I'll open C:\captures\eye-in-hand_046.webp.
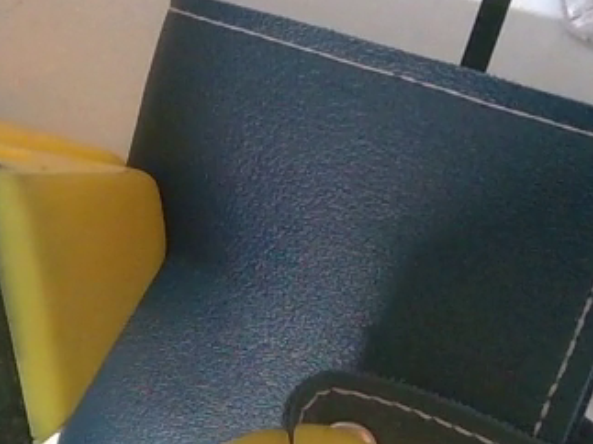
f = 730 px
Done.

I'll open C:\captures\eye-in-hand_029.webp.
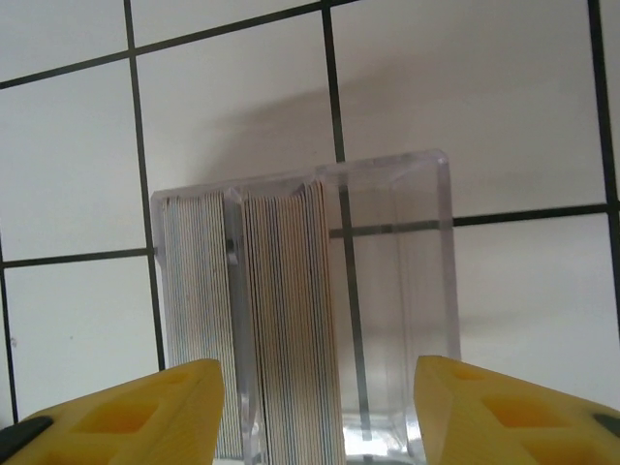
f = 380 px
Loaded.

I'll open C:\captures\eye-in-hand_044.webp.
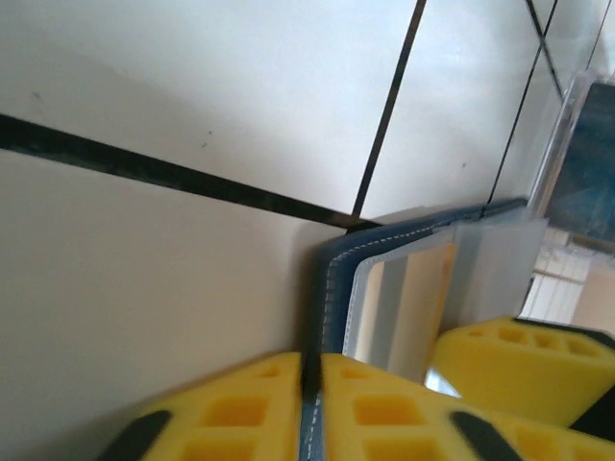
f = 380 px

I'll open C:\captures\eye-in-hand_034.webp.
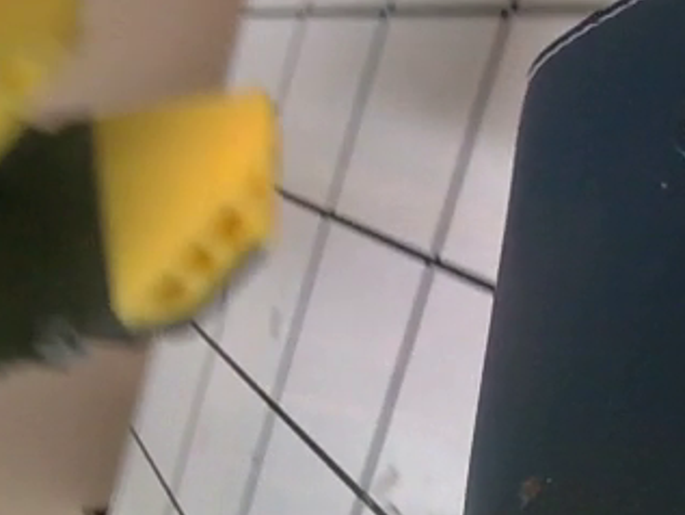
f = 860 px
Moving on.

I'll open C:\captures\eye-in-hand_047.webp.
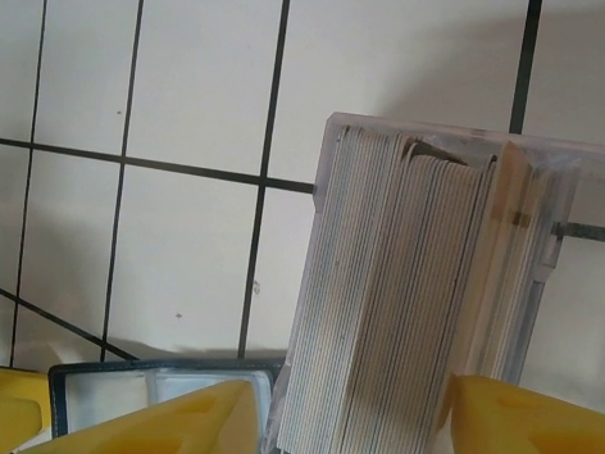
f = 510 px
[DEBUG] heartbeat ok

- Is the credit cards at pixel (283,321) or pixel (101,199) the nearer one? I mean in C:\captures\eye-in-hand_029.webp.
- The credit cards at pixel (283,321)
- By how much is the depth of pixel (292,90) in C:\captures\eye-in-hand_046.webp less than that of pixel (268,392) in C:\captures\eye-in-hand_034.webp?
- 13.3 inches
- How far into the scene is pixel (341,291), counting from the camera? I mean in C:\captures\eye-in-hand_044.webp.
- 3.6 inches
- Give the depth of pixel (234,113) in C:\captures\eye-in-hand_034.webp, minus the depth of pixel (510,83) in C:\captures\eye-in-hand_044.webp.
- 2.0 inches
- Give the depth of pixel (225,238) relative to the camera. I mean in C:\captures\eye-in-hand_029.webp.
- 4.5 inches
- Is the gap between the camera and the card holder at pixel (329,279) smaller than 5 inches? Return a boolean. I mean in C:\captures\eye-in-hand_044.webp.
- True
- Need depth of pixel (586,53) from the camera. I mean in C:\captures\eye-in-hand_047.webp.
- 5.4 inches
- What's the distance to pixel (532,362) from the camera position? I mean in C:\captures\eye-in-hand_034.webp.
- 3.8 inches
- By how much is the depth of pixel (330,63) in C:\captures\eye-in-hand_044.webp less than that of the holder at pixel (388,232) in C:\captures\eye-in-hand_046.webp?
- 0.9 inches
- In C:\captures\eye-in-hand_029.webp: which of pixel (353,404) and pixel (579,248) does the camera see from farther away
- Pixel (353,404)
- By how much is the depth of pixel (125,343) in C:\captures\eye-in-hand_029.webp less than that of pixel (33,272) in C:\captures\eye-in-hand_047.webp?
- 5.2 inches
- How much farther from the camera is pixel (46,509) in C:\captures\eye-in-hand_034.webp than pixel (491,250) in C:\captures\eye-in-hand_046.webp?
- 23.3 inches
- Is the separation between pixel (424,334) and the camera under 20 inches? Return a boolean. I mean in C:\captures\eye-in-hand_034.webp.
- True
